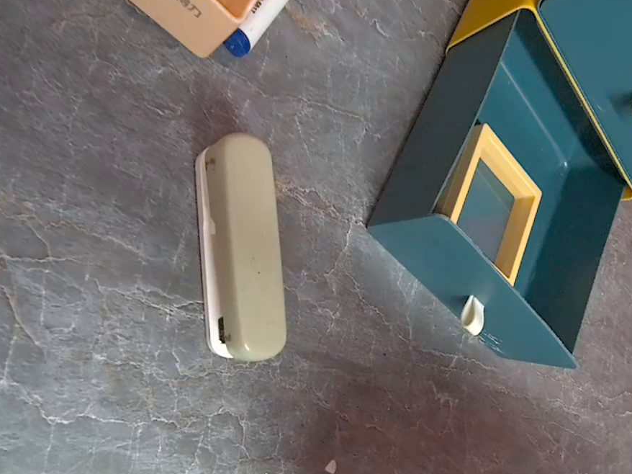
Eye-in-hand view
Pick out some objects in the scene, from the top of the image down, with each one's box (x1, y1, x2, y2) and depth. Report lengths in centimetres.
1. blue drawer cabinet: [368, 12, 625, 367]; 41.1 cm
2. yellow wooden frame: [437, 124, 541, 285]; 36.8 cm

